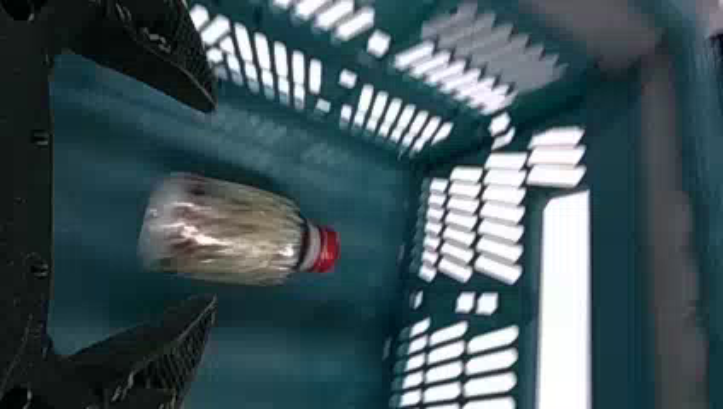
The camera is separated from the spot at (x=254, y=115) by 33.0 cm.
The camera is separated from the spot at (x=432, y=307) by 31.8 cm.
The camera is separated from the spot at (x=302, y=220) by 29.2 cm.
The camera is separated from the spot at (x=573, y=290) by 21.0 cm.
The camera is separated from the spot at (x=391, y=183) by 38.5 cm.
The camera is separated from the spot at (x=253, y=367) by 29.6 cm.
